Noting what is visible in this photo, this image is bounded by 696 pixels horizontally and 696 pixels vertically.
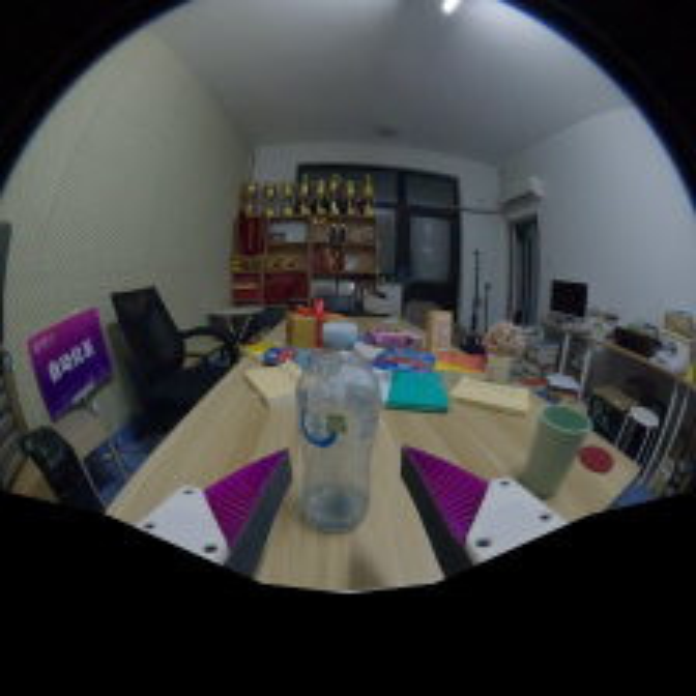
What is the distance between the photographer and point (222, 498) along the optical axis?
0.090 metres

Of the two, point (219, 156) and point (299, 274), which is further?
point (299, 274)

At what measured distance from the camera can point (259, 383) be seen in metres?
0.601

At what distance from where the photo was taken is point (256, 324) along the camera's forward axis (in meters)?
2.888

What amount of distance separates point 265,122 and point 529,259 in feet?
13.576

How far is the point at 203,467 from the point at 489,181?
4.848 m

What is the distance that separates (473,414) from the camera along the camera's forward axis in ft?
1.690

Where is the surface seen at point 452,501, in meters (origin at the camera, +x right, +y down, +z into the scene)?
(0.041, 0.063, 0.091)

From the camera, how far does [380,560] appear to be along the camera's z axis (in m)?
0.199

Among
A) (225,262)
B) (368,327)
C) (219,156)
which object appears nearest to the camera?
(368,327)

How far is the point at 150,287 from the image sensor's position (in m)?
1.346

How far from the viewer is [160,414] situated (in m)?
1.258

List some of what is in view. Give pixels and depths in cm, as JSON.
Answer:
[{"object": "black office chair", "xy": [150, 330], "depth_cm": 123.7}, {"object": "air conditioner", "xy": [523, 194], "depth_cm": 256.0}, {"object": "green cup", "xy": [554, 445], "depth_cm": 23.6}, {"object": "teal book", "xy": [417, 393], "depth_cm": 58.9}, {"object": "wooden shelf", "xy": [312, 237], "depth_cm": 321.0}, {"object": "pale wooden table", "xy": [250, 436], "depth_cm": 41.2}]

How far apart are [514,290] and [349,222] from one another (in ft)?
9.178

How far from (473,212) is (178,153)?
3.956 m

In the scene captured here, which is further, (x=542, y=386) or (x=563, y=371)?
(x=563, y=371)

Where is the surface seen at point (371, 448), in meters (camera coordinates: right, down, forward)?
(0.019, 0.089, 0.224)

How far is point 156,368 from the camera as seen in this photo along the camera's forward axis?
4.032ft
